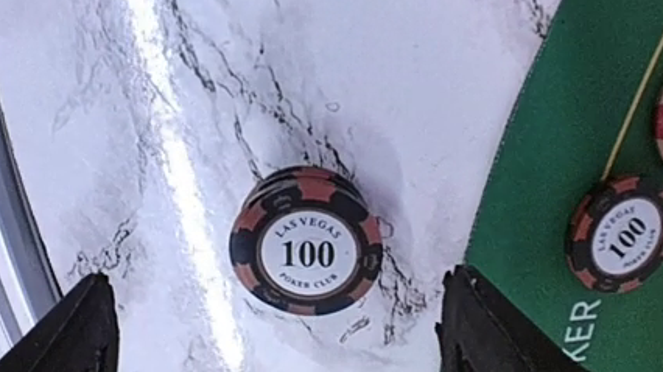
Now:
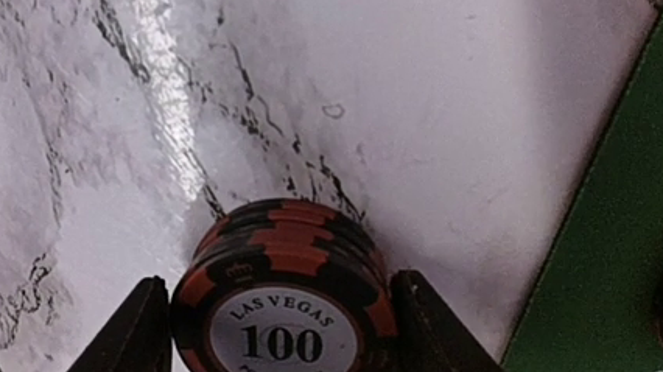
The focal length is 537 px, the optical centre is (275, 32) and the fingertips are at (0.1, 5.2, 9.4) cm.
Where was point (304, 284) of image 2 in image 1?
[322, 207]
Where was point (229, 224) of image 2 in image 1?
[267, 182]
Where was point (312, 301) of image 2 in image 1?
[327, 219]
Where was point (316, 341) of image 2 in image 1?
[330, 250]
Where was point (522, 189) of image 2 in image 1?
[457, 157]
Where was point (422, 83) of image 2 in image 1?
[388, 88]
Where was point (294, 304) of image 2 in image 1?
[316, 223]
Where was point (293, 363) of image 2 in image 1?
[315, 268]
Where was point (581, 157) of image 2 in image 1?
[496, 135]
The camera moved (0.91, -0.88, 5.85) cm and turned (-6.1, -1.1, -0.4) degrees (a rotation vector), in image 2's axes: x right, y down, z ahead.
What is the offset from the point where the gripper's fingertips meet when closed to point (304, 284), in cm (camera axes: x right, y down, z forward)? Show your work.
Same point in image 1: (322, 207)
Lens distortion: large, but it mostly cancels out here
Corrected for the turn = (322, 207) rotated by (6.1, 1.1, 0.4) degrees = (330, 146)
Shift in y = 146 − 284 = -138 px
Pixels from centre = 146 − 32 = 114 px
Depth = (focal length × move down − pixels from centre × move ahead) ÷ shift = (537 × (-0.88) − 114 × 5.85) ÷ (-138) = (-472.56 − 666.9) ÷ (-138) = -1139.46 ÷ (-138) = 8.3 cm
Right of the camera ≈ 0.5 cm
Down from the camera ≈ 4.2 cm
Offset = (right, down, depth) − fingertips = (0.5, 4.2, 8.3) − (0.1, 5.2, 9.4) = (0.4, -1.0, -1.1) cm
Between the fingers? maybe
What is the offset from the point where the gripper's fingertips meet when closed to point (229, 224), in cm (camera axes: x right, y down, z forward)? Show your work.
Same point in image 1: (267, 182)
Lens distortion: small
Corrected for the turn = (267, 182) rotated by (6.1, 1.1, 0.4) degrees = (277, 122)
Shift in y = 122 − 224 = -102 px
Pixels from centre = 122 − 32 = 90 px
Depth = (focal length × move down − pixels from centre × move ahead) ÷ shift = (537 × (-0.88) − 90 × 5.85) ÷ (-102) = (-472.56 − 526.5) ÷ (-102) = -999.06 ÷ (-102) = 9.8 cm
Right of the camera ≈ -0.9 cm
Down from the camera ≈ 3.7 cm
Offset = (right, down, depth) − fingertips = (-0.9, 3.7, 9.8) − (0.1, 5.2, 9.4) = (-1.0, -1.5, 0.4) cm
Between the fingers? maybe
